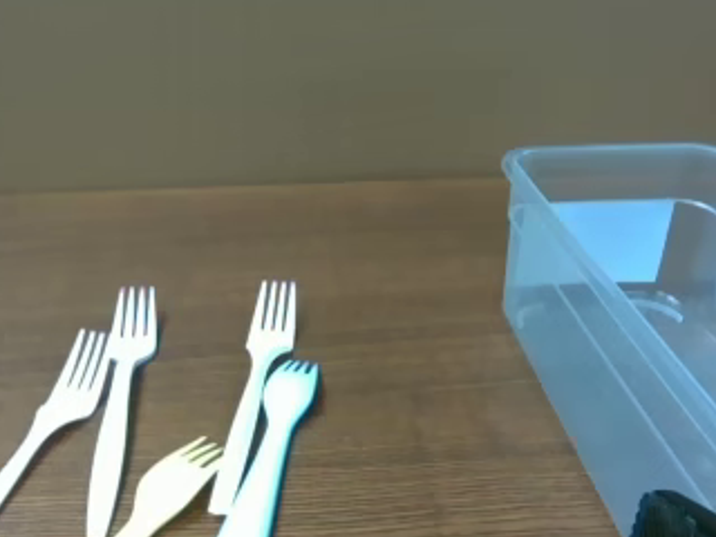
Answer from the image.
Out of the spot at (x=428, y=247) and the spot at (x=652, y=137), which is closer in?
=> the spot at (x=428, y=247)
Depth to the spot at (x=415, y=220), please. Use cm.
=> 56.2 cm
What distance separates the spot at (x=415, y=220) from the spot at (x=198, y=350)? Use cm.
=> 21.8 cm
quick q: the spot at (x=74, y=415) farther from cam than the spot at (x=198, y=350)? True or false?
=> false
